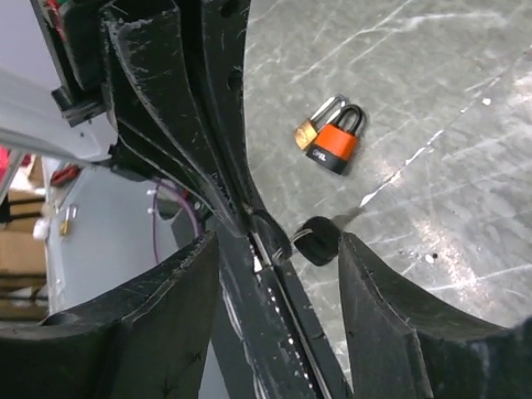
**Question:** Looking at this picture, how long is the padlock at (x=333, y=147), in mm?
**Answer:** 71

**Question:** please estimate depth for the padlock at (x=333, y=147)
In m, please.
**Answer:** 0.446

